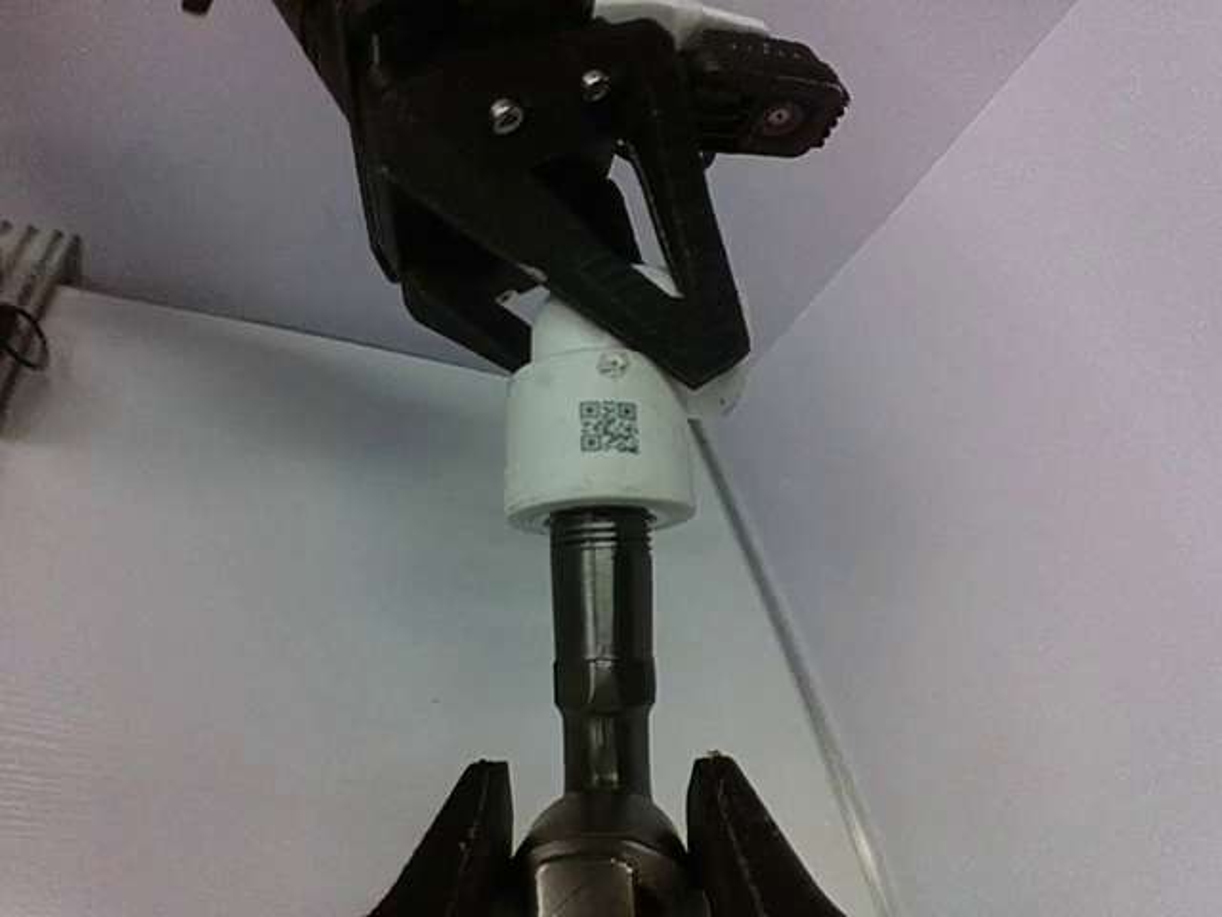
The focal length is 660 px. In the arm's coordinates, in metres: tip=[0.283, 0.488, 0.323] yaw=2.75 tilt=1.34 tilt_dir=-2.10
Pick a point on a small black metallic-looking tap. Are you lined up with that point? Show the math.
Small black metallic-looking tap: at (604, 631)
Where the gripper would land if lowered straight down: (611, 789)
Offset right in the picture ≈ -0.008 m
Offset up in the picture ≈ 0.020 m
Picture right, in the arm's axes = (cos(yaw), sin(yaw)) = (cos(2.75), sin(2.75)) = (-0.924, 0.382)
Picture up, in the arm's axes = (-sin(yaw), cos(yaw)) = (-0.382, -0.924)
Move = offset right × picture right + offset up × picture up = -0.008 × (-0.924, 0.382) + 0.020 × (-0.382, -0.924) = (0.000, -0.022) m
New position = tip + move = (0.283, 0.488) + (0.000, -0.022) = (0.283, 0.466) m
Distance to move = √(0.000² + (-0.022)²) = 0.022 m
Lined up (within 0.02 m)? 0.022 ≥ 0.02, so no
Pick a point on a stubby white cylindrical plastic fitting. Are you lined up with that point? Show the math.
Stubby white cylindrical plastic fitting: at (596, 430)
Where the gripper would land if lowered straight down: (611, 789)
Offset right in the picture ≈ -0.017 m
Offset up in the picture ≈ 0.049 m
Picture right, in the arm's axes = (cos(yaw), sin(yaw)) = (cos(2.75), sin(2.75)) = (-0.924, 0.382)
Picture up, in the arm's axes = (-sin(yaw), cos(yaw)) = (-0.382, -0.924)
Move = offset right × picture right + offset up × picture up = -0.017 × (-0.924, 0.382) + 0.049 × (-0.382, -0.924) = (-0.003, -0.052) m
New position = tip + move = (0.283, 0.488) + (-0.003, -0.052) = (0.280, 0.436) m
Distance to move = √((-0.003)² + (-0.052)²) = 0.052 m
Lined up (within 0.02 m)? 0.052 ≥ 0.02, so no
